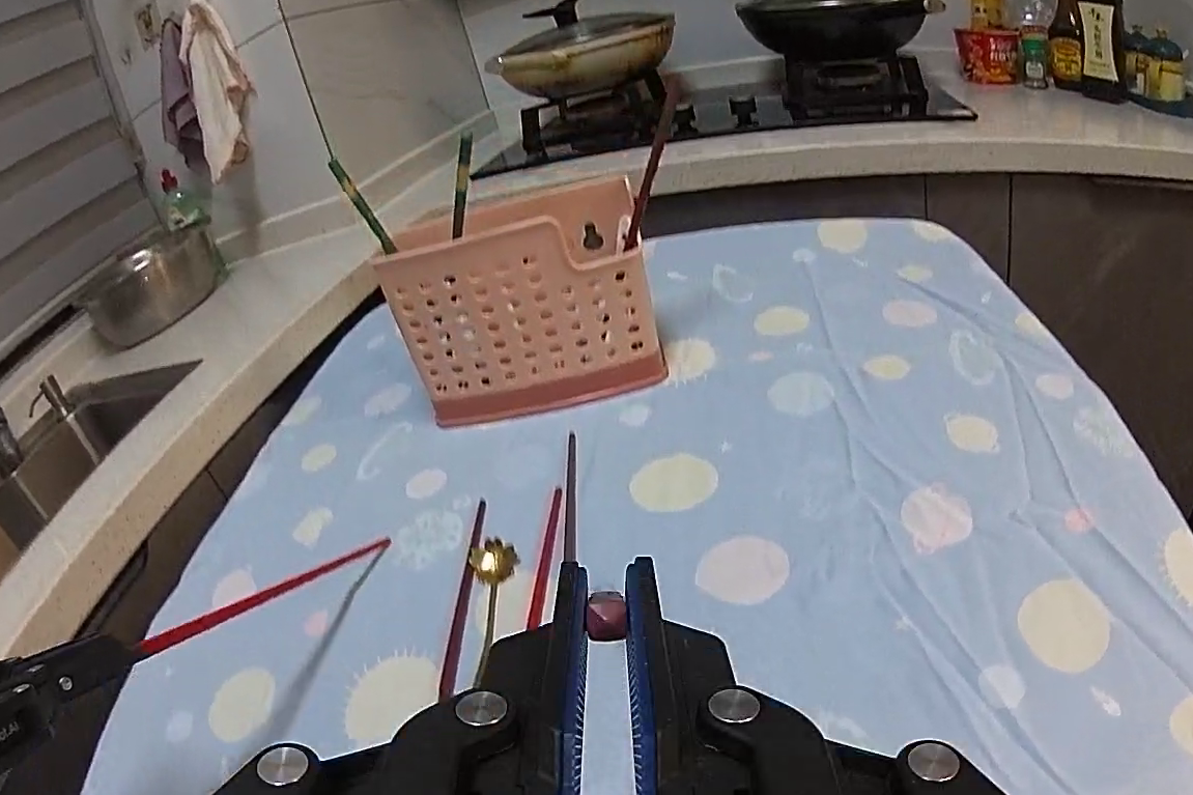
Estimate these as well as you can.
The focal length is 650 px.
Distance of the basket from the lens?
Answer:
about 44.2 centimeters
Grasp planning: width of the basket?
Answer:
about 18.0 centimeters
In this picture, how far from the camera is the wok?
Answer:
about 73.3 centimeters
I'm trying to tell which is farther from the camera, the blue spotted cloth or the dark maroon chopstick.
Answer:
the blue spotted cloth
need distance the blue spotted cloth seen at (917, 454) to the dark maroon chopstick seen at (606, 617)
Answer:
about 29.8 centimeters
